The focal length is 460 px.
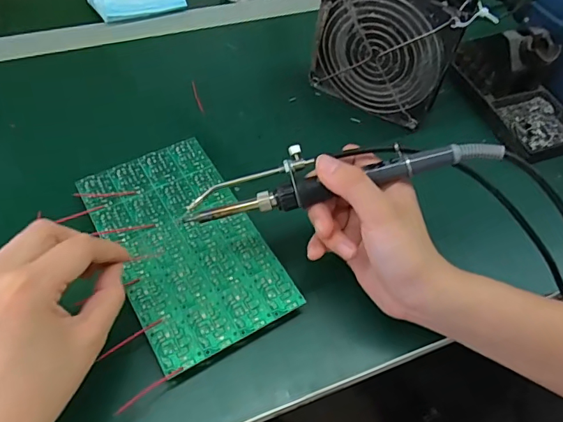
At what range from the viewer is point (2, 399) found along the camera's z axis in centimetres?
20.9

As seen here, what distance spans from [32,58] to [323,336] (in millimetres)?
403

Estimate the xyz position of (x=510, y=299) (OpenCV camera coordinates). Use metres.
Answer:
(0.142, 0.055, 0.285)

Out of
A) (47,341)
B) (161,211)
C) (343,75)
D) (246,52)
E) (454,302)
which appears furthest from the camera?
(246,52)

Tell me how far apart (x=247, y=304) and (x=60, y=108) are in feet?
0.975

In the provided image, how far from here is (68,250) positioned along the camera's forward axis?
23.6 centimetres

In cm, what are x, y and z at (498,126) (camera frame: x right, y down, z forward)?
(20.6, -8.0, 43.9)

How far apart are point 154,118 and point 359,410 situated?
79.8cm

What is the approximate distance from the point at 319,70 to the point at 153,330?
291mm

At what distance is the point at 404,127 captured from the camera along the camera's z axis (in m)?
0.441

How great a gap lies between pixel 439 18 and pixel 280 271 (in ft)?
0.753

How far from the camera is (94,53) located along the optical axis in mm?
487

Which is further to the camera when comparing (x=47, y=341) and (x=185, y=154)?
(x=185, y=154)

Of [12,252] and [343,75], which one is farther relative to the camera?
[343,75]

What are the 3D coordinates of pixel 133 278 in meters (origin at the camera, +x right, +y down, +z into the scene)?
(-0.102, 0.047, 0.318)

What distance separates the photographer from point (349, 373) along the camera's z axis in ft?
1.010

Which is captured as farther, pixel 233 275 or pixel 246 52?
pixel 246 52

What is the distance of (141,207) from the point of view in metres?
0.351

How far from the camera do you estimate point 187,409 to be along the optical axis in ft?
0.940

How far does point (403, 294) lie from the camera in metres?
0.287

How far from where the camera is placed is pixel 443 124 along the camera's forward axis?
1.586ft

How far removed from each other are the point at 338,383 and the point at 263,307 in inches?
2.74

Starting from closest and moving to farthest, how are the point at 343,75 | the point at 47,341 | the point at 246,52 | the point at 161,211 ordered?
the point at 47,341 < the point at 161,211 < the point at 343,75 < the point at 246,52
